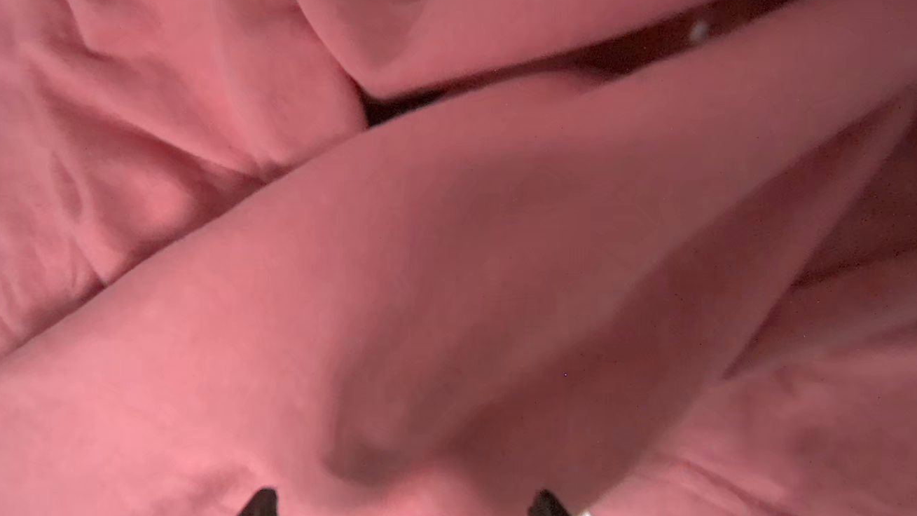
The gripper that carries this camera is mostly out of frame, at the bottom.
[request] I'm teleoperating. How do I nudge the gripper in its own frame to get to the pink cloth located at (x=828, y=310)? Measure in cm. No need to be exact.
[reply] 11 cm to the right, then 2 cm up, then 3 cm forward
